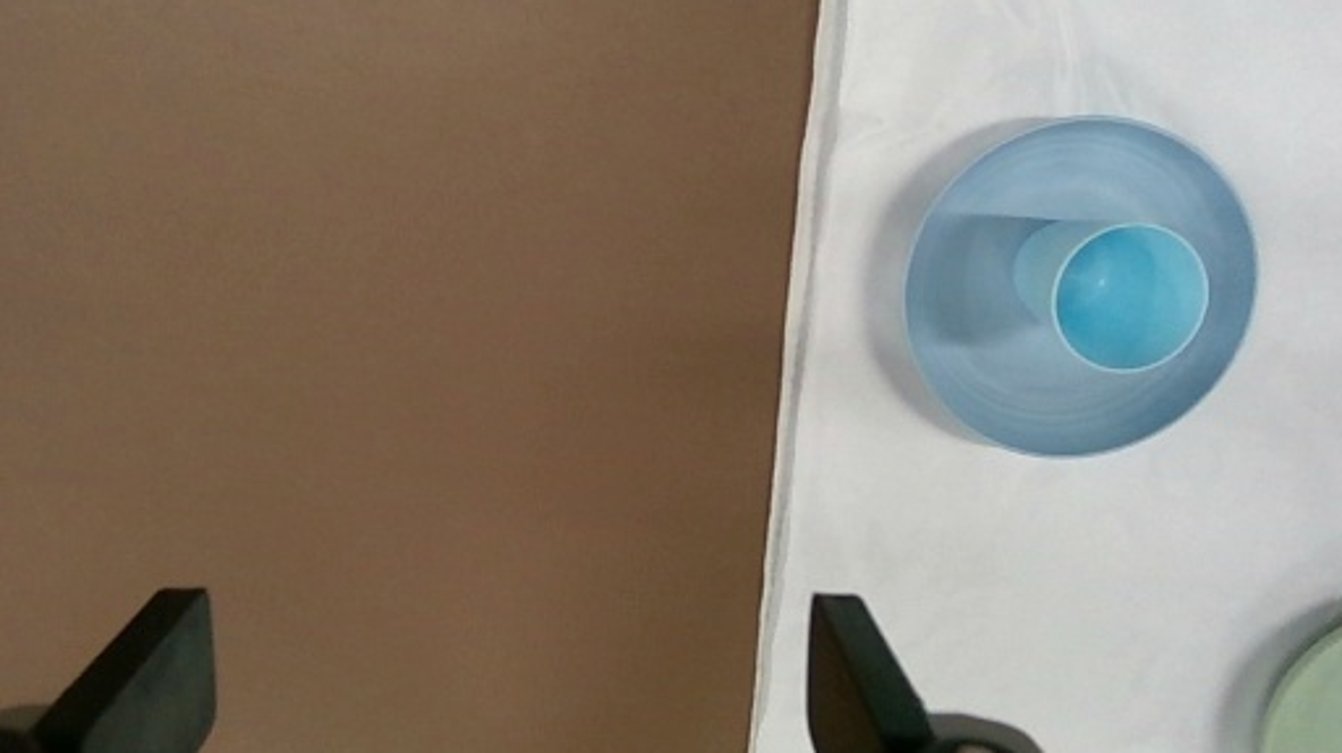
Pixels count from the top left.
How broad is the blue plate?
19.7cm

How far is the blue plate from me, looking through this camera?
59.6cm

